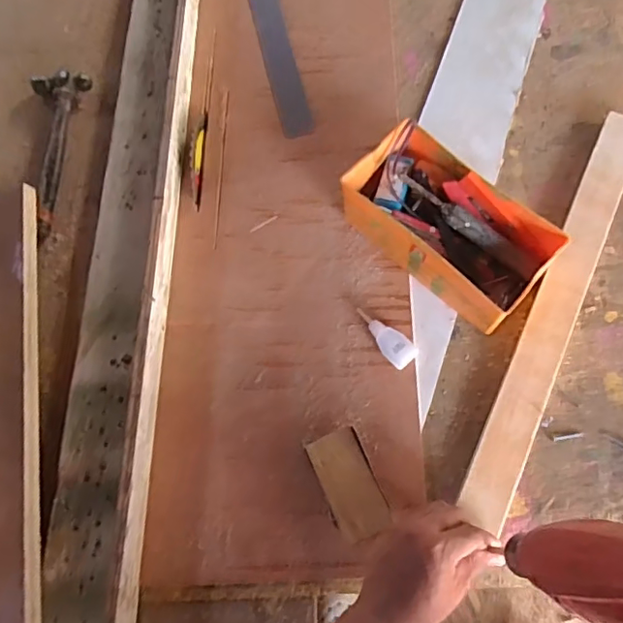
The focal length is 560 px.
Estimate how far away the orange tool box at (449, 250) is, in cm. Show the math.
Edge pixels: (357, 161), (531, 290)
Actual size ~ 25.5 cm
Size in pixels = sqrt((531 - 357)**2 + (290 - 161)**2) = 217 px
Depth = focal length * actual size / size in pixels = 560 * 25.5 / 217 = 65.8 cm
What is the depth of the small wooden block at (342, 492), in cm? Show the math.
Edge pixels: (326, 434), (372, 538)
Actual size ~ 11.8 cm
Size in pixels = sqrt((372 - 326)**2 + (538 - 434)**2) = 114 px
Depth = focal length * actual size / size in pixels = 560 * 11.8 / 114 = 58.0 cm
